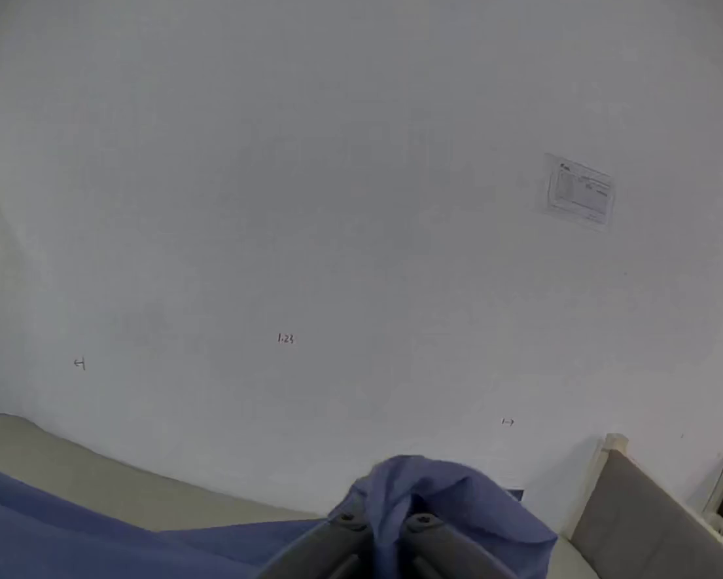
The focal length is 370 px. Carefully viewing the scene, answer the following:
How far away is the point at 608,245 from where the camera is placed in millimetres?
859

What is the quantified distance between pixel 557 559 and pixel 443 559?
105.6 centimetres

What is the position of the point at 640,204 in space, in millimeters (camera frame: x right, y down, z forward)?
(782, -267, 847)

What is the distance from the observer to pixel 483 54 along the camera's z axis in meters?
0.817

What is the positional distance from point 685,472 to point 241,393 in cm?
157.9

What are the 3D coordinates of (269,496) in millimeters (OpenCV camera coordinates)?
(-269, 568, 912)

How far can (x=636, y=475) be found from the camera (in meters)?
0.680

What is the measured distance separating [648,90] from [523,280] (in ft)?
2.519

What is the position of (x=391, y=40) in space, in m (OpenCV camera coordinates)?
(0.062, -0.635, 0.816)

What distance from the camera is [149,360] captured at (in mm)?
888

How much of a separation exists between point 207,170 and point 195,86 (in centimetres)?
24.2

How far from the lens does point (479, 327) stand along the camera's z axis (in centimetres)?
87.8

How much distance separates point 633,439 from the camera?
90.1 cm

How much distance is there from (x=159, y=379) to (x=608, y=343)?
1.239 m

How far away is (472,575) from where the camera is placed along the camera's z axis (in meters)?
0.059

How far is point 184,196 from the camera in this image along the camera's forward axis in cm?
85.3

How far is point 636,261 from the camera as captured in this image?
86.0cm

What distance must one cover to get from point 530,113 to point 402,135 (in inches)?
13.57
